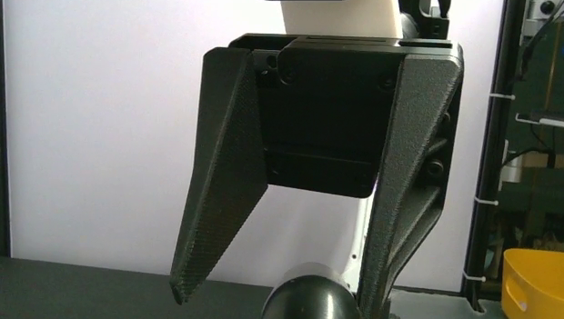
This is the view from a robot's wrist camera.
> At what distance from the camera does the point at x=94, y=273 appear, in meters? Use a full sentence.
Seen from the camera, the point at x=94, y=273 lies at a depth of 0.82 meters.
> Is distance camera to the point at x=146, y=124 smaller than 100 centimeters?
Yes
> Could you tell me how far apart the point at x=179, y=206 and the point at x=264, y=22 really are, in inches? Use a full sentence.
The segment joining the point at x=179, y=206 and the point at x=264, y=22 has a length of 16 inches.
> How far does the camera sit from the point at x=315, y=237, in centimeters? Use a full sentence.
The camera is separated from the point at x=315, y=237 by 83 centimeters.
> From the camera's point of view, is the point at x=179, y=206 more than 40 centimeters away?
Yes
